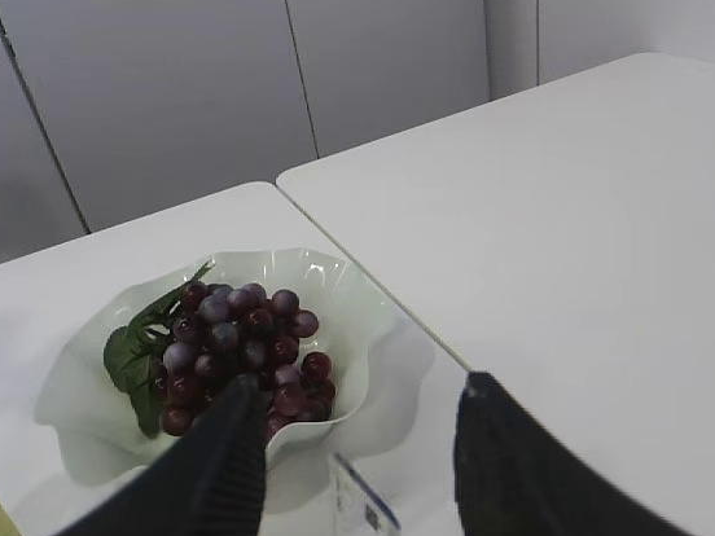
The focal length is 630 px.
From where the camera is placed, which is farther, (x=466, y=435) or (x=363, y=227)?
(x=363, y=227)

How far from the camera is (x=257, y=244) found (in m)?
0.619

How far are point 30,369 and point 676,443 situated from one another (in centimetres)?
45.7

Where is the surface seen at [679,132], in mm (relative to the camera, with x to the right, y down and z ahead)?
(347, -146, 685)

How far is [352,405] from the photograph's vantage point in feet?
1.160

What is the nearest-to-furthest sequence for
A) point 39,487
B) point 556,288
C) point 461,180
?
point 39,487, point 556,288, point 461,180

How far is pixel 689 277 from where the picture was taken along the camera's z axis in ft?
1.549

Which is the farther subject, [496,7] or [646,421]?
[496,7]

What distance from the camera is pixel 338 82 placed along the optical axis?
1.150m

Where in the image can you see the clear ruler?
(363,528)

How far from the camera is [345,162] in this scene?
0.770 m

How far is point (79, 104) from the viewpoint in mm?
973

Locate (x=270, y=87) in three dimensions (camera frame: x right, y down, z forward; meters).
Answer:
(-0.151, -0.312, 1.095)

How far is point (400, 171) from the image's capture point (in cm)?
72.1

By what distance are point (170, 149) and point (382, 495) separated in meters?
0.840

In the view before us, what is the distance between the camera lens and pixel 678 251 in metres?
0.501

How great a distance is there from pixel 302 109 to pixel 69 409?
846 millimetres

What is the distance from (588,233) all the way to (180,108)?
0.732 meters
